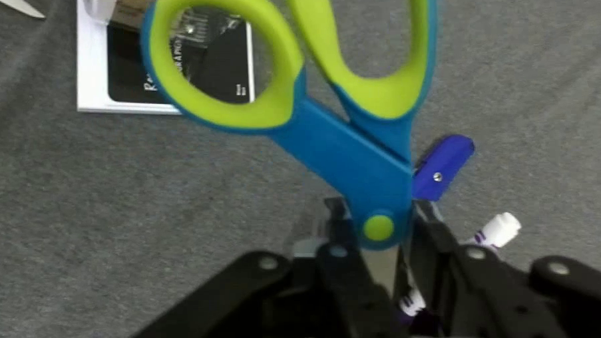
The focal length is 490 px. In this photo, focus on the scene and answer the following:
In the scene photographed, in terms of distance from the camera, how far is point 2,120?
30.7cm

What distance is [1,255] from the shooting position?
296 millimetres

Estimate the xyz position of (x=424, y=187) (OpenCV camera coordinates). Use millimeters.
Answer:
(105, 16, 415)

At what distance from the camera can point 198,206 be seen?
1.147ft

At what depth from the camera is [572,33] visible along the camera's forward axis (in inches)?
21.40

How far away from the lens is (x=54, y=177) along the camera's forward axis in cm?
31.5

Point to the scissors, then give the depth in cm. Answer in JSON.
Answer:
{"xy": [357, 168], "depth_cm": 14.7}

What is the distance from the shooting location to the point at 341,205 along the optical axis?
159 mm

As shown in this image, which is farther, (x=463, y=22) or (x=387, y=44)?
(x=463, y=22)

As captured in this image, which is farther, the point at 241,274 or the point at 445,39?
the point at 445,39

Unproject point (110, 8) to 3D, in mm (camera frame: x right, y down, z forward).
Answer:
(-119, -100, 306)

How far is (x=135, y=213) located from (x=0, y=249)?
81 mm

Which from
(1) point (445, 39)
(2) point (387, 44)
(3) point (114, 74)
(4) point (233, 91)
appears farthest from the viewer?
(1) point (445, 39)

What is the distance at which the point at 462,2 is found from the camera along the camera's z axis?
48.5 centimetres

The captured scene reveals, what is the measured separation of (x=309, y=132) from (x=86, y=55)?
9.60 inches

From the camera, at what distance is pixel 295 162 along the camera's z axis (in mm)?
386

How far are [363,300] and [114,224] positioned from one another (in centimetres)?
26.6

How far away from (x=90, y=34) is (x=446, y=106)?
30.7cm
